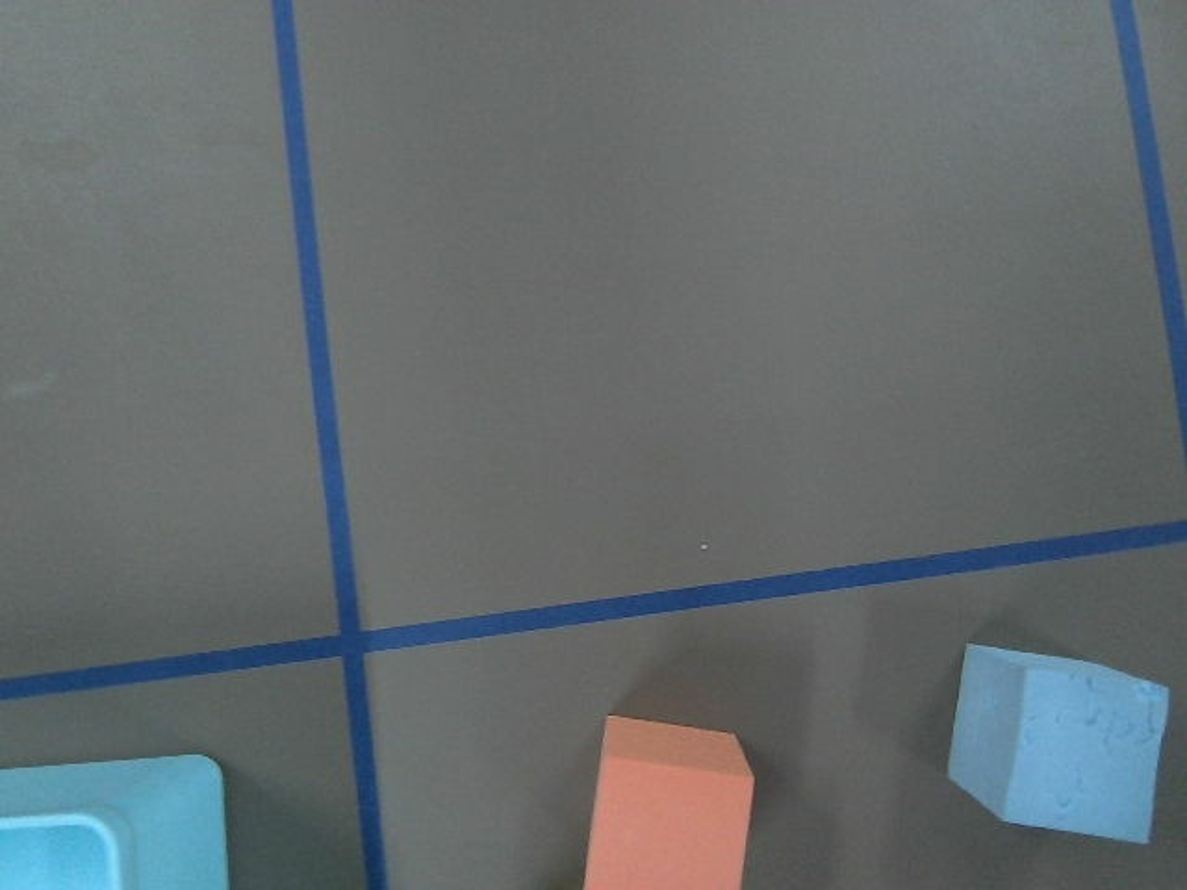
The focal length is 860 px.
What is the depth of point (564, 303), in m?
0.416
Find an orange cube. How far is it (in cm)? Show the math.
Position in the image: (674, 783)
Edge pixels: (596, 802), (747, 822)
Apparent size = sqrt((747 - 596)^2 + (822 - 802)^2) = 152 px
Actual size ≈ 6.0 cm
Depth = focal length * actual size / apparent size = 860 * 6.0 / 152 = 33.9 cm
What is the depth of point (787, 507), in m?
0.410
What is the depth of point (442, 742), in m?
0.408
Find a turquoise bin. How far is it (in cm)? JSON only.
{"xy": [121, 824], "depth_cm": 29.7}
